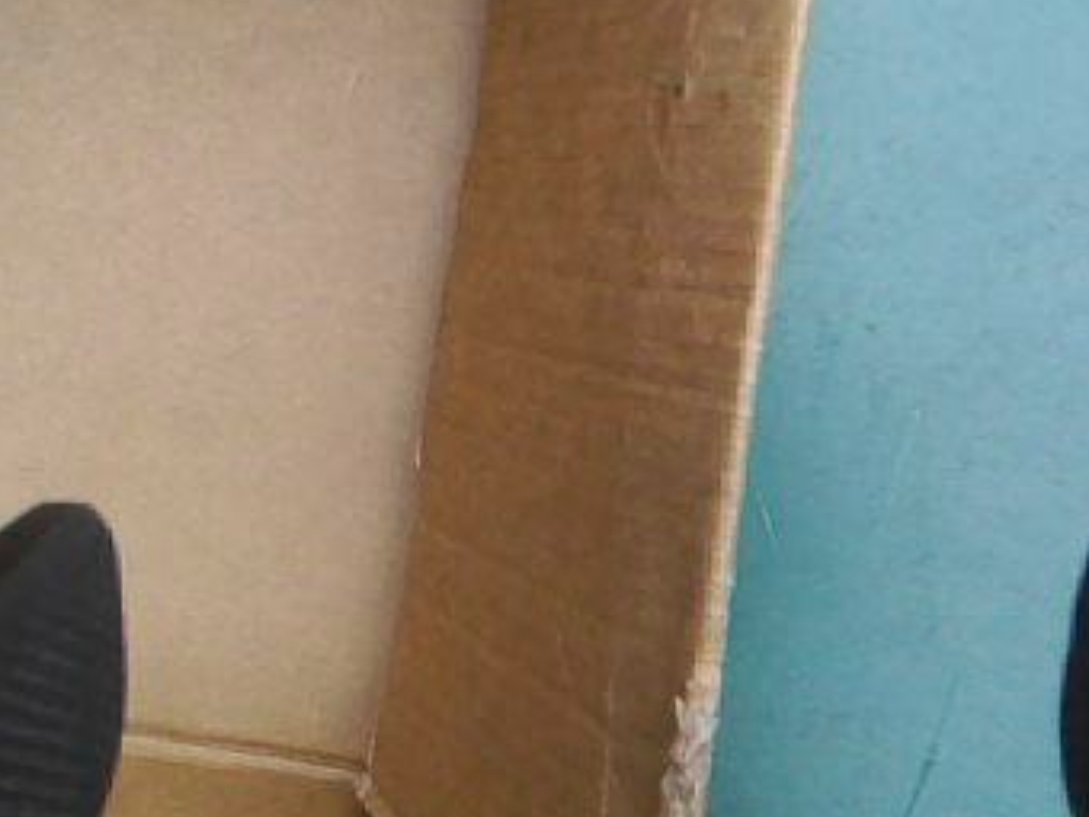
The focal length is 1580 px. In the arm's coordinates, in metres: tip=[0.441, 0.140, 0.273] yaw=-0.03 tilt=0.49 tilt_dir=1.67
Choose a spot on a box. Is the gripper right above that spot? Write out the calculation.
Box: pixel (187, 75)
Spot straight below the gripper: (640, 491)
Gap right in the image ≈ -0.090 m
Gap up in the image ≈ 0.079 m
Image right, in the arm's axes = (cos(yaw), sin(yaw)) = (cos(-0.03), sin(-0.03)) = (1.000, -0.030)
Image up, in the arm's axes = (-sin(yaw), cos(yaw)) = (0.030, 1.000)
Move = gap right * image right + gap up * image up = -0.090 * (1.000, -0.030) + 0.079 * (0.030, 1.000) = (-0.088, 0.082) m
Goal = tip + move = (0.441, 0.140) + (-0.088, 0.082) = (0.353, 0.222) m
Distance to move = sqrt((-0.088)^2 + 0.082^2) = 0.120 m
Lined up (within 0.02 m)? 0.120 >= 0.02, so no
